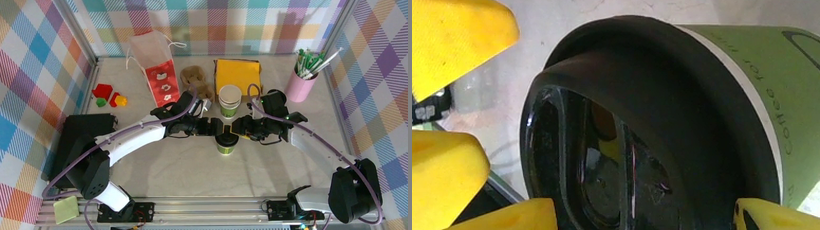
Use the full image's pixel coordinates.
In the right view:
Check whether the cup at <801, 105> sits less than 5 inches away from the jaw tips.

Yes

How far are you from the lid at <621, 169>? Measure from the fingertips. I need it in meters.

That's about 0.016 meters.

